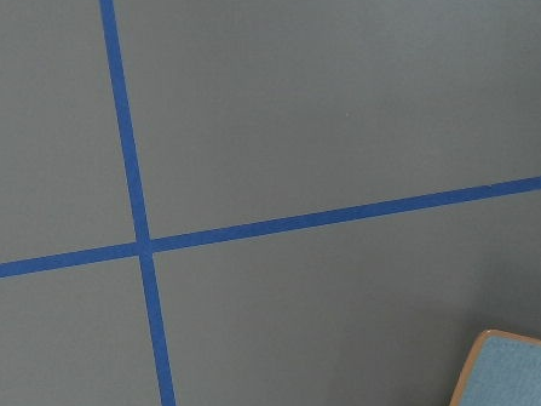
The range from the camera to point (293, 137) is 435 millimetres.
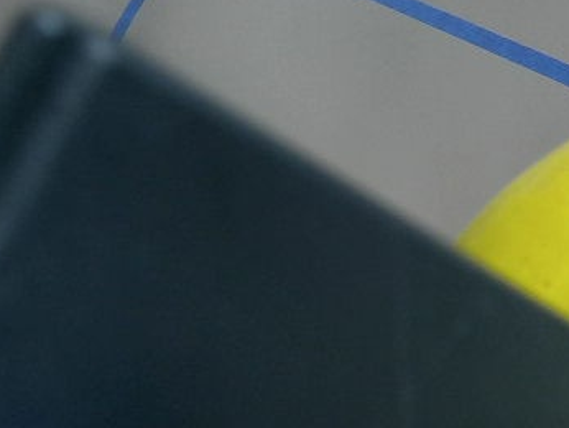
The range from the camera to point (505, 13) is 394 millimetres.
